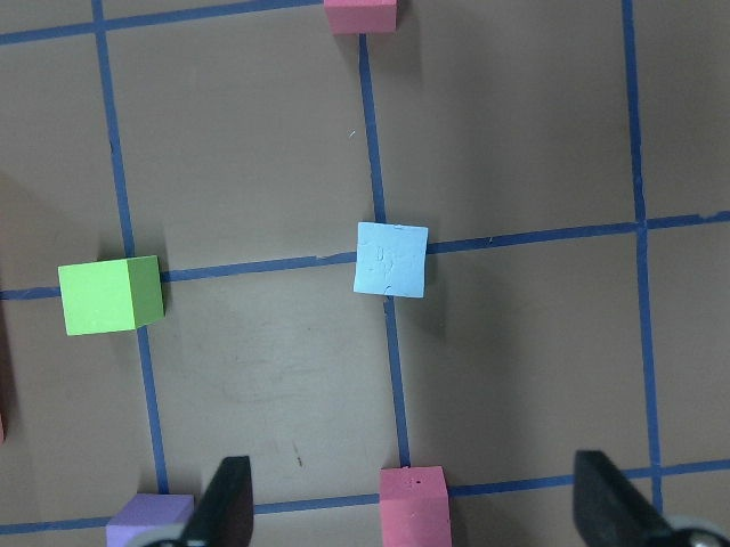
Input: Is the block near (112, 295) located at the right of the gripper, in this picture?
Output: nope
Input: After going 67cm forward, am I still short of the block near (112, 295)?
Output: nope
